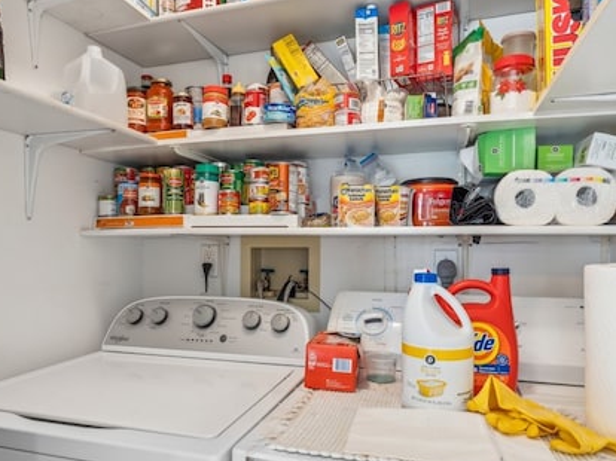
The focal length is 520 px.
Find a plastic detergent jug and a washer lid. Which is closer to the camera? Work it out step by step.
Plastic detergent jug: at (435, 347), depth ≈ 88.0 cm
Washer lid: at (134, 393), depth ≈ 100.1 cm
Depths: 88.0 < 100.1
Closer: plastic detergent jug
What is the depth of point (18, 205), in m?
1.163
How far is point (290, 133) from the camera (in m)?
1.163
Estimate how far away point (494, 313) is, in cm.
99.0
